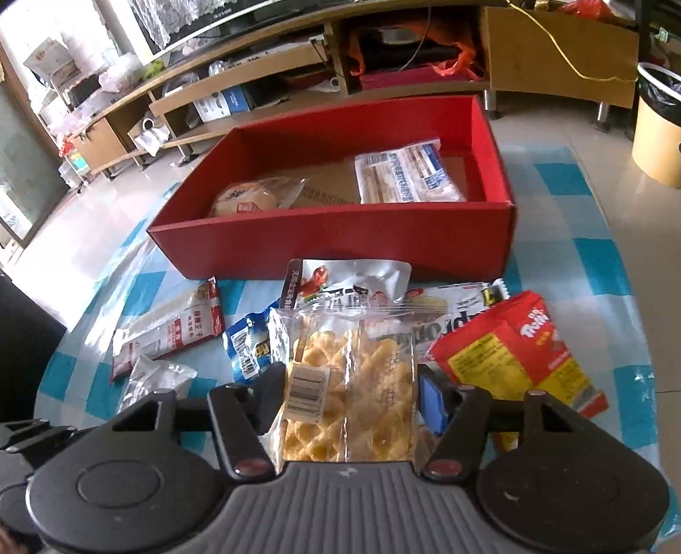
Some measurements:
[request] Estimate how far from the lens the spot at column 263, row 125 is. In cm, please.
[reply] About 34.7 cm from the camera.
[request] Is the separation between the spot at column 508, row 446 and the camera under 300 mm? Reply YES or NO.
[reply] YES
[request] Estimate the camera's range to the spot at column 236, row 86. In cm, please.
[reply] Maybe 90.8 cm.
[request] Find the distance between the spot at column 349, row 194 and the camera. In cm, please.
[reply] I'd say 31.2 cm.
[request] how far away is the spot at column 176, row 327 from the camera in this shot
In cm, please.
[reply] Its depth is about 25.1 cm.
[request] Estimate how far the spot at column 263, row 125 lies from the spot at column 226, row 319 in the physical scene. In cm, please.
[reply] Straight line: 23.0 cm.
